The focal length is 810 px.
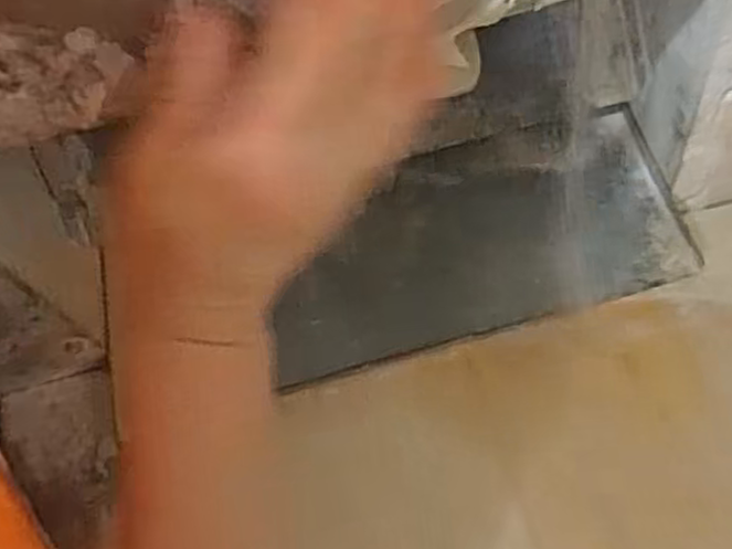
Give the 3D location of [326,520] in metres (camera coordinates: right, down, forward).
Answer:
(-0.020, 0.136, 0.469)

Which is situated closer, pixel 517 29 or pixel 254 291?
pixel 254 291

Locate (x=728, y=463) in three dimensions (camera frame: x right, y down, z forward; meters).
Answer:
(0.210, 0.109, 0.455)

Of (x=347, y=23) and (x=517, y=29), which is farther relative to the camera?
(x=517, y=29)

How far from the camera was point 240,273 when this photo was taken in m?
0.309

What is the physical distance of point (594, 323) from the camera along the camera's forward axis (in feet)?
1.629

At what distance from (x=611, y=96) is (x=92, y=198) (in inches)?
13.25

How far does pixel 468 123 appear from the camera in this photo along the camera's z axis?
52.4 centimetres

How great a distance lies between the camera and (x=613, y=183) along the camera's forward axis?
52.9 cm

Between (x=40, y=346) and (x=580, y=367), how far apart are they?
0.315 meters

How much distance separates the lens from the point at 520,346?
49.9cm

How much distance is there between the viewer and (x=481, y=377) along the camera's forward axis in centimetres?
49.8

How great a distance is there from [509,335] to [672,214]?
137mm

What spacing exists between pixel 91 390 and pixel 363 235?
0.193 metres

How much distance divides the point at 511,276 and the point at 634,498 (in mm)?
151

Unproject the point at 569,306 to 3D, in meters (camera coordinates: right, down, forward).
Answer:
(0.129, 0.020, 0.502)

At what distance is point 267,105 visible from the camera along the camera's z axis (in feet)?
0.918

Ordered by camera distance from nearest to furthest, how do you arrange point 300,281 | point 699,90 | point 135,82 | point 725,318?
point 135,82 < point 699,90 < point 725,318 < point 300,281

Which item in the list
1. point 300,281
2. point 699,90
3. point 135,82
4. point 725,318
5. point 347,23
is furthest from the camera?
point 300,281

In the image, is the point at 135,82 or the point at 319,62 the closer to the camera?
the point at 319,62

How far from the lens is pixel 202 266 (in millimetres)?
302

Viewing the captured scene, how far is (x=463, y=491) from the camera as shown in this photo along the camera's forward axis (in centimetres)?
47.4

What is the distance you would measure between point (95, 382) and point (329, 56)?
327 mm
